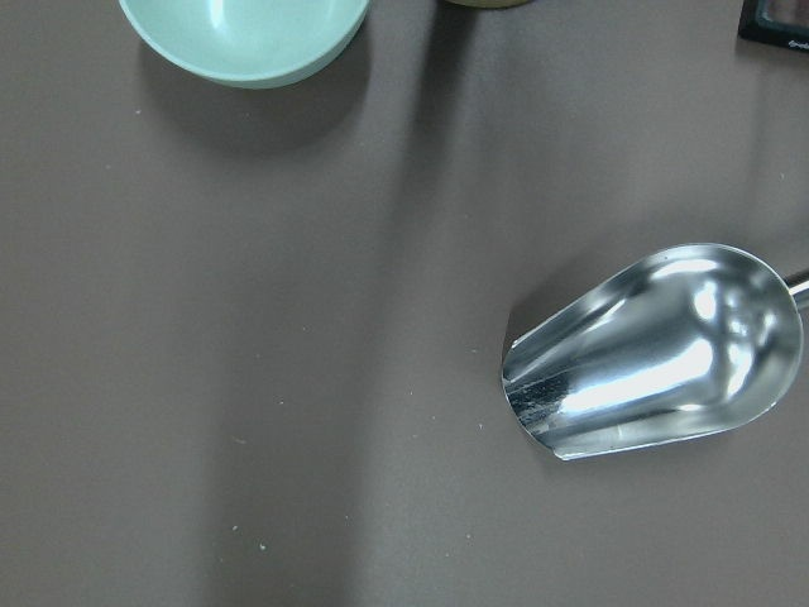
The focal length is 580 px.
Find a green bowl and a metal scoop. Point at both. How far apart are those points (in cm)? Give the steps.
Green bowl: at (234, 43), depth ≈ 33.6 cm
Metal scoop: at (680, 348), depth ≈ 30.5 cm
Offset across the image ≈ 29.8 cm
Depth offset = 33.6 - 30.5 = 3.1 cm
Distance = sqrt(offset across the image^2 + depth offset^2) = sqrt(29.8^2 + 3.1^2) = 30.0 cm
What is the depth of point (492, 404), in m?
0.334
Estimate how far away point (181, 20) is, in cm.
32.2
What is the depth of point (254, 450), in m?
0.337
